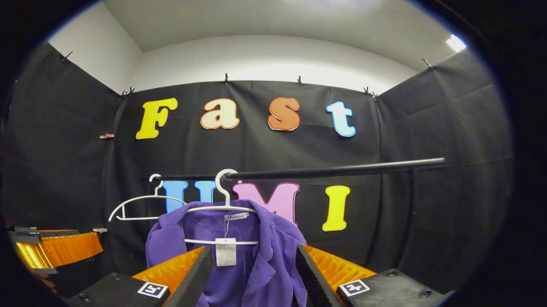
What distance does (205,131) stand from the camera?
3.011 ft

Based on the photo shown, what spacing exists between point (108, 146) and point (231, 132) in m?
0.842

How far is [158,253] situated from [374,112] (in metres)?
1.466

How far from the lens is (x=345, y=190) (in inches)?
34.88

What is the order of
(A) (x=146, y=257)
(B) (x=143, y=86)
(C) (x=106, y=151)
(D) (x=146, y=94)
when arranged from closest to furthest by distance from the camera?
(A) (x=146, y=257) → (C) (x=106, y=151) → (D) (x=146, y=94) → (B) (x=143, y=86)

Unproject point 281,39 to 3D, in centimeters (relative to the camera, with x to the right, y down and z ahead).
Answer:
(16.1, -164.7, 177.5)

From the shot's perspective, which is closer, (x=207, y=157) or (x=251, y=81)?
(x=207, y=157)

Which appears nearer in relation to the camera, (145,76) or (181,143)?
(181,143)

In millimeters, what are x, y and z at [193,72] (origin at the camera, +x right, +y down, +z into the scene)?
(-740, -918, 1415)

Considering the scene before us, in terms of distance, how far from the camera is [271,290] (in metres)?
0.290

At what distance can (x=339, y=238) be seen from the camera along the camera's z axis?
0.807m

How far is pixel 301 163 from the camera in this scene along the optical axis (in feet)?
3.045

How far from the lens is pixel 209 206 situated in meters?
0.337

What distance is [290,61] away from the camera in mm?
1624

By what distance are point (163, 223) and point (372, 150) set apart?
3.796 ft

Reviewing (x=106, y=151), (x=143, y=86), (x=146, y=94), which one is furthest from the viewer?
(x=143, y=86)

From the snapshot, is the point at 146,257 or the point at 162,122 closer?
the point at 146,257

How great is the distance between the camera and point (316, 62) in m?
1.685

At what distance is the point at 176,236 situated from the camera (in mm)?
273

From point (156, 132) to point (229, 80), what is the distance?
61.6 cm

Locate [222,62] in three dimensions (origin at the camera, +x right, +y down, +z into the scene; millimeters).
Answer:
(-475, -1072, 1501)

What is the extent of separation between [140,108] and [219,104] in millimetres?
566

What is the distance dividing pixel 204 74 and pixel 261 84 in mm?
743
